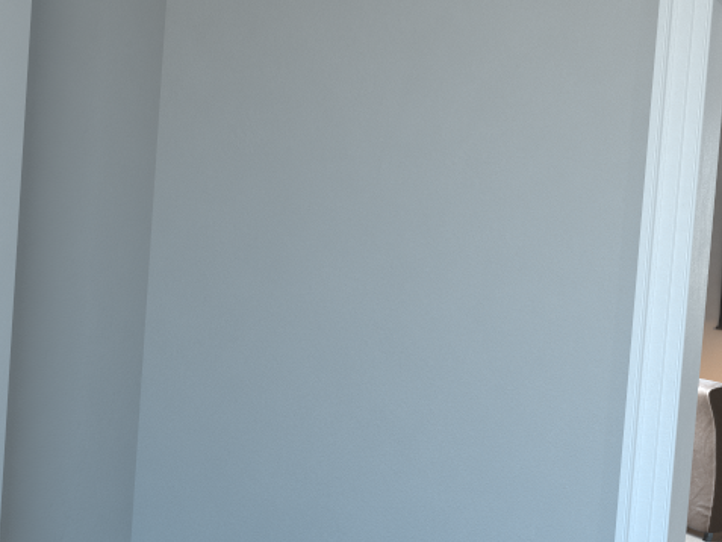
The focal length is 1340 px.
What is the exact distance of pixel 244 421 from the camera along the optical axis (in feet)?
13.1

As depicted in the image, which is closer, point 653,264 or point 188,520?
point 653,264

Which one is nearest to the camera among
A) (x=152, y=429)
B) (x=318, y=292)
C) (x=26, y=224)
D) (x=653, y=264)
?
(x=653, y=264)

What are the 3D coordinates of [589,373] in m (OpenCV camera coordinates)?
(0.61, 0.27, 3.52)

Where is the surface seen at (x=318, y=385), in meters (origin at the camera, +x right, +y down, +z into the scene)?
(-0.12, 0.33, 3.88)

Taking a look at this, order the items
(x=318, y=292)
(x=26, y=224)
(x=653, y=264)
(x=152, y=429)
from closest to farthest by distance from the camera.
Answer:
(x=653, y=264), (x=26, y=224), (x=318, y=292), (x=152, y=429)

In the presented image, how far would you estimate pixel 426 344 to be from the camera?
12.3ft

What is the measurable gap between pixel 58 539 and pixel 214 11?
1.60 m

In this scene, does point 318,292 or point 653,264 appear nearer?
point 653,264

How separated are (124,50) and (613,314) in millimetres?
1607

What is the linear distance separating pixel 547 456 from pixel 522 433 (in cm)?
9

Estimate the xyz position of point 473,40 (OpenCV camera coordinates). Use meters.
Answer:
(0.31, -0.63, 3.68)

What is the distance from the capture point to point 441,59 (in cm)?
372

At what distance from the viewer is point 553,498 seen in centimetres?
356

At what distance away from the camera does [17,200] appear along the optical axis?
3.19 m

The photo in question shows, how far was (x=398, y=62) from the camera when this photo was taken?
12.4ft

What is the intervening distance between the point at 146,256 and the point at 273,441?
692 mm

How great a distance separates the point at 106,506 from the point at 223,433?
408 mm

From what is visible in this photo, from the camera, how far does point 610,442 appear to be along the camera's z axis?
350 cm

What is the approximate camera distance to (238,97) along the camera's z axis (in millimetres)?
4014

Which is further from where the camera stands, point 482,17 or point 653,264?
point 482,17

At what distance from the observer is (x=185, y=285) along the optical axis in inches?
161

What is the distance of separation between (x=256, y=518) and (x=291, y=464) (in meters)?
0.20
